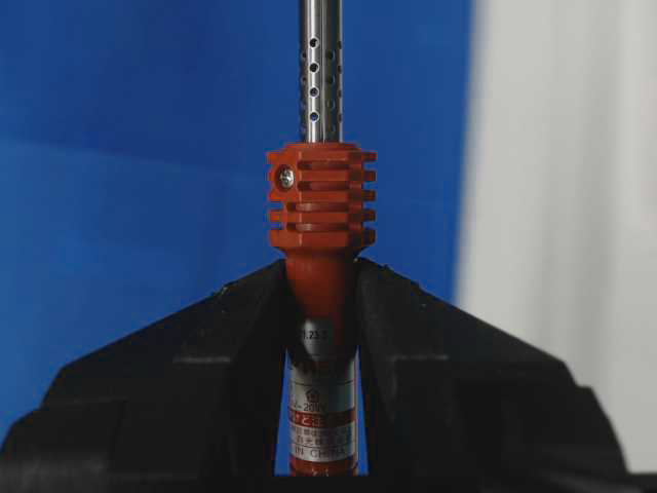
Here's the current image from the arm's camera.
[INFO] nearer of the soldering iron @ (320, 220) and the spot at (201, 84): The soldering iron @ (320, 220)
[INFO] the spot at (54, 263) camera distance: 31.0 centimeters
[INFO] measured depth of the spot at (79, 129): 32.4 centimeters
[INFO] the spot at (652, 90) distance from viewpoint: 30.8 centimeters
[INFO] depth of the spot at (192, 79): 32.8 centimeters
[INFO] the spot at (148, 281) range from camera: 30.6 centimeters
